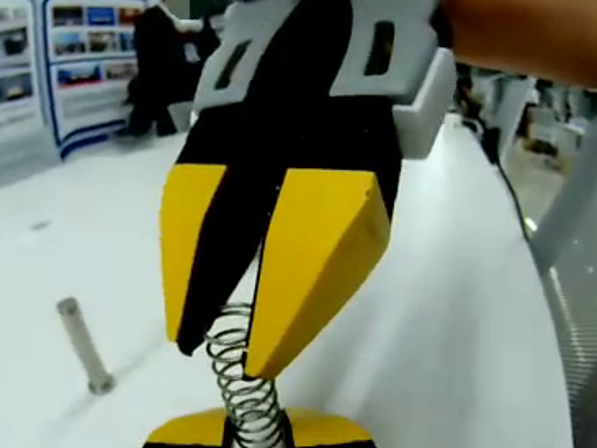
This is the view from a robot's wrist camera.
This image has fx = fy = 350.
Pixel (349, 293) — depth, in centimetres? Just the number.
7.9

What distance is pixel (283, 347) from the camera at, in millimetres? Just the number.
68

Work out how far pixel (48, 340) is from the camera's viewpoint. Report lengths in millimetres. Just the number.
186

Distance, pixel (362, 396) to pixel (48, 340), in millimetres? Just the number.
210

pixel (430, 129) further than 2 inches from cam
yes

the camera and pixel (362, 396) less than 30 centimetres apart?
yes

